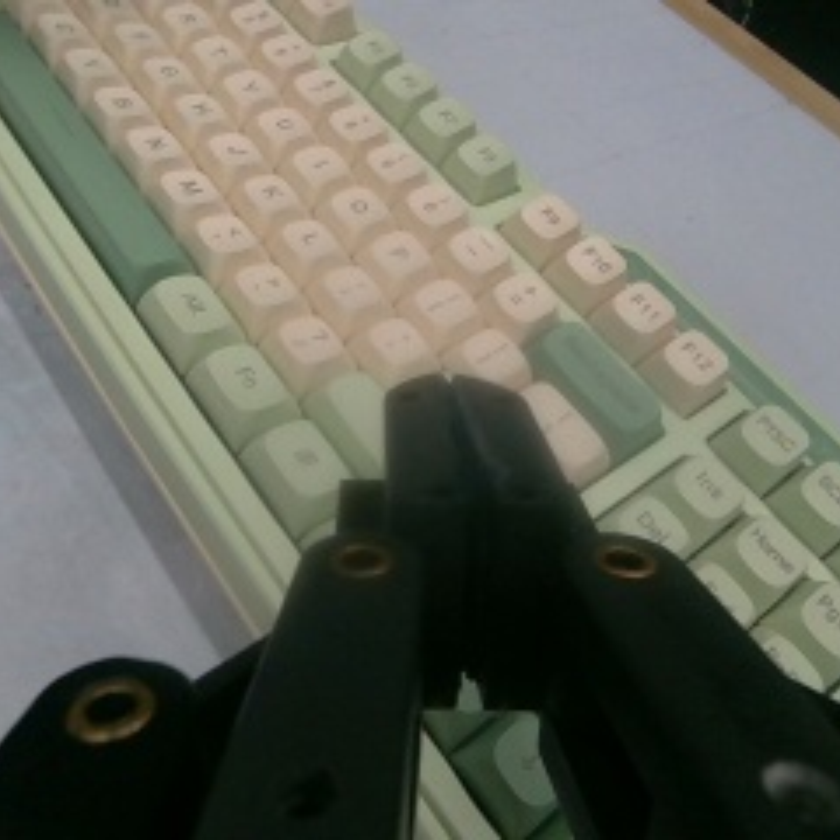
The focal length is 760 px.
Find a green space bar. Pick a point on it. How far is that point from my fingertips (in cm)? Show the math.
Where the fingertips would meet: at (447, 464), depth ~ 11.2 cm
Green space bar: at (127, 236), depth ~ 18.2 cm
Ahead = object depth - fingertip depth = 18.2 - 11.2 = 7.0 cm
Right of the fingertips ~ -7.1 cm
Down from the fingertips ~ -5.1 cm
Total distance = sqrt(ahead**2 + right**2 + down**2) = sqrt(7.0**2 + (-7.1)**2 + (-5.1)**2) = 11.2 cm
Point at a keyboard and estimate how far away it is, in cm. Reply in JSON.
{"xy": [292, 243], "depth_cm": 19.3}
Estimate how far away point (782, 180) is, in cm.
34.5
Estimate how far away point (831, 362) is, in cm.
27.4
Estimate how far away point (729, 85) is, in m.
0.391
